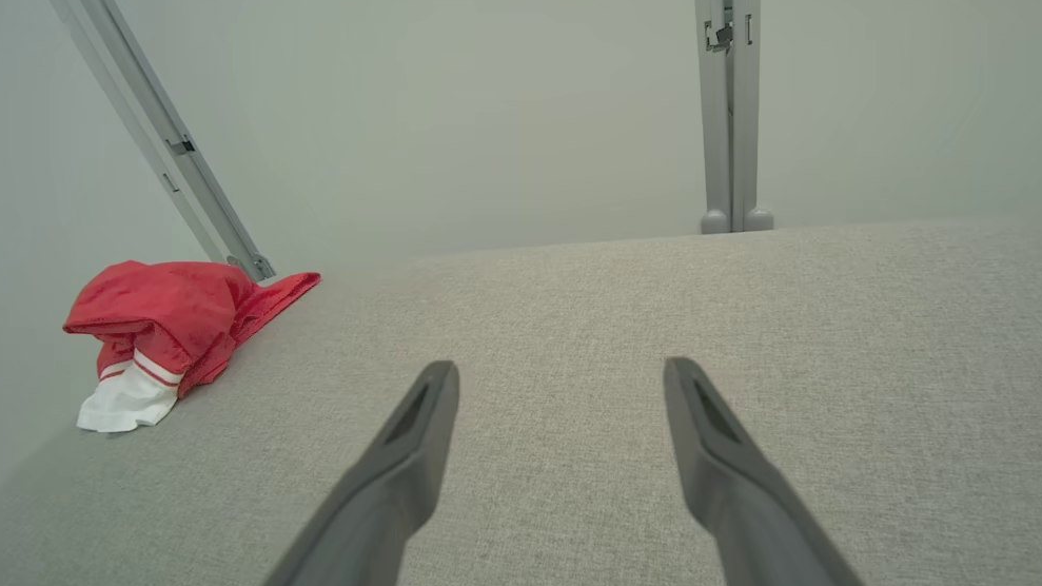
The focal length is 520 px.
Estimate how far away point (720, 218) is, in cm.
81.7
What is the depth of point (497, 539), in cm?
26.8
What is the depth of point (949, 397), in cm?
26.9
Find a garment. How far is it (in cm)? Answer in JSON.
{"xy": [170, 315], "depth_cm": 42.3}
